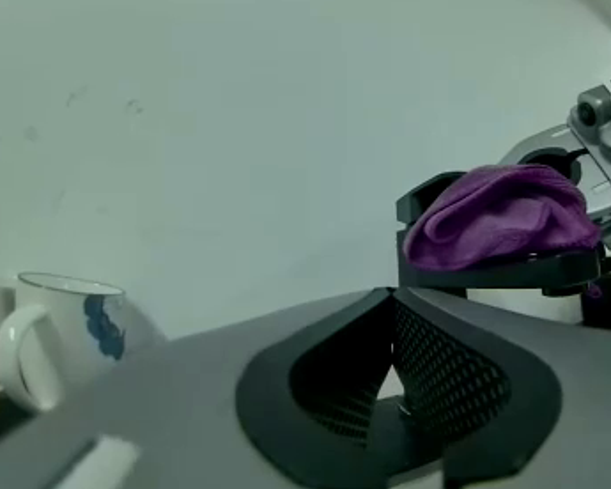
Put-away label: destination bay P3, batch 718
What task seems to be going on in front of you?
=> It looks like a cloth is being handled, perhaps held out by another robot arm, though the exact task isn't clear.
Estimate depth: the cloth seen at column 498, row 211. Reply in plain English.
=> Roughly 11.0 centimeters.
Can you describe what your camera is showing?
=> Past my open, dark gripper fingers I see a pale surface, a white mug with a blue mark on the left, and a purple cloth on dark robot-like equipment on the right.
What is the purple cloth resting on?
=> The purple cloth is resting on a dark part of what looks like another robot arm or gripper.
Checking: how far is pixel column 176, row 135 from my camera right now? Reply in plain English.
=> Somewhere near 23.8 centimeters.
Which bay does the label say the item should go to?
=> The item should go to bay P3.
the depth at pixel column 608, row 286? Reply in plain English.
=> The depth is 25.0 centimeters.
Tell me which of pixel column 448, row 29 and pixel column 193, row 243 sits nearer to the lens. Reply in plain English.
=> Pixel column 193, row 243, by the look of it.
